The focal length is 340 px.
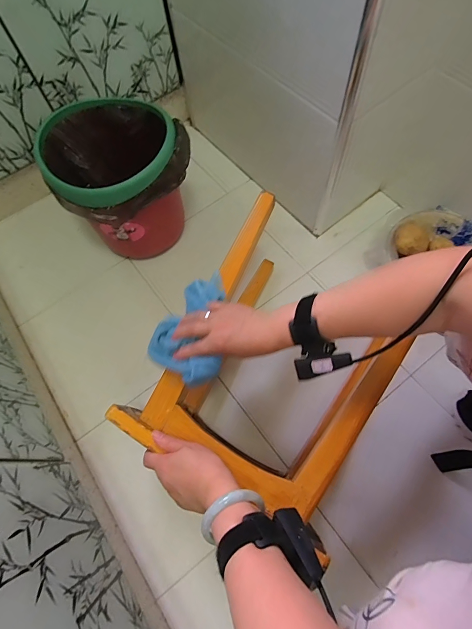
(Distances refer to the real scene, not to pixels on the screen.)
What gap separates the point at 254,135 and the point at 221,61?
0.170 meters

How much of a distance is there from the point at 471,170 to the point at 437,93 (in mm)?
203

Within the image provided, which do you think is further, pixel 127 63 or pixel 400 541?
pixel 127 63

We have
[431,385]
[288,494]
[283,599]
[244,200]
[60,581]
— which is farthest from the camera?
[244,200]

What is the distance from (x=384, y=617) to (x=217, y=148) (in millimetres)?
972

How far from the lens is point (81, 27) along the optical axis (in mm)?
674

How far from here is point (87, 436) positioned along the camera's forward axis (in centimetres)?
65.5

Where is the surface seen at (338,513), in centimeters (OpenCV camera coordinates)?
(17.7, 34.1, 59.1)

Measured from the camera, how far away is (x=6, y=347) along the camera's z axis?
0.607 metres

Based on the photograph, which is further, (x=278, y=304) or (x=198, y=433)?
(x=278, y=304)

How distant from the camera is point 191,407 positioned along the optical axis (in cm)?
61.4

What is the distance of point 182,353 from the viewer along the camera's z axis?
18.95 inches

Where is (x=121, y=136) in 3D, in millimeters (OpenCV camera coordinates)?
(-225, -349, 676)

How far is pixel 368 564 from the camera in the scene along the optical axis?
0.560m

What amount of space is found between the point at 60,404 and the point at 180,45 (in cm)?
83.8

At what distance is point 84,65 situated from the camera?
722 mm

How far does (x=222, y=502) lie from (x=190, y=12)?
89.1cm

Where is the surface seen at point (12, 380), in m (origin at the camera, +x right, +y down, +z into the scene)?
(-0.356, 0.105, 0.547)

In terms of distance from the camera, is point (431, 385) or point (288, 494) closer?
point (288, 494)

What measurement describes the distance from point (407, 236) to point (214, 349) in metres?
0.484

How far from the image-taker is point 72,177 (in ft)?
2.255

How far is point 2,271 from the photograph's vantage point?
829mm

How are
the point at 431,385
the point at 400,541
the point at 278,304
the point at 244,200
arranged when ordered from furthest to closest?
the point at 244,200, the point at 278,304, the point at 431,385, the point at 400,541
